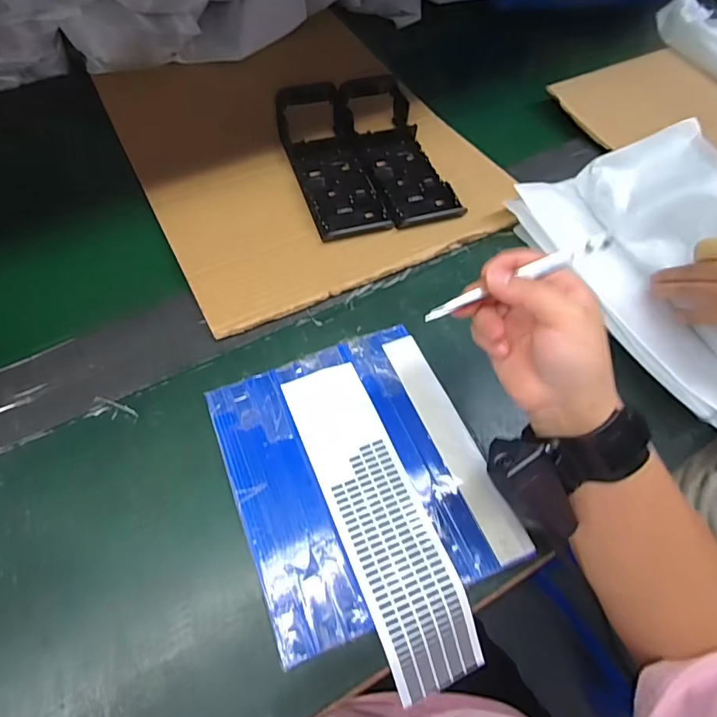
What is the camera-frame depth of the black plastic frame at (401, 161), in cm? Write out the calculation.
Edges: (356, 79), (432, 222)
True span parallel to the image plane ≈ 18.6 cm
Span in the image = √((432 - 356)² + (222 - 79)²) = 162 px
Focal length ≈ 460 px
Distance = focal length × true span / span in the image = 460 × 18.6 / 162 = 52.8 cm
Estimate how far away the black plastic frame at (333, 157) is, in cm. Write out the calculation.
Edges: (298, 85), (355, 236)
True span parallel to the image plane ≈ 18.0 cm
Span in the image = √((355 - 298)² + (236 - 85)²) = 161 px
Distance = focal length × true span / span in the image = 460 × 18.0 / 161 = 51.4 cm
